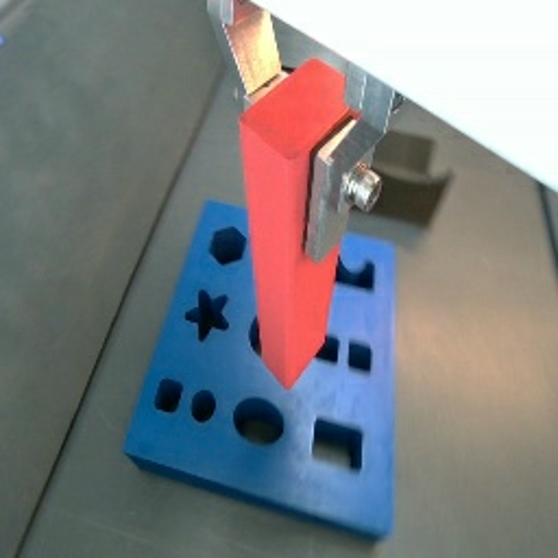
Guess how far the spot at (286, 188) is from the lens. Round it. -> Approximately 0.12 m.
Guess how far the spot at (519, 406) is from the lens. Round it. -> Approximately 0.37 m.
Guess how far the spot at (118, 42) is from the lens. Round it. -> Approximately 0.44 m.
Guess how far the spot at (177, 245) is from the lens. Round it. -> Approximately 0.44 m.
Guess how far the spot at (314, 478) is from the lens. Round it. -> Approximately 0.28 m.
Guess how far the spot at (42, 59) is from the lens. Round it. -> Approximately 0.36 m.
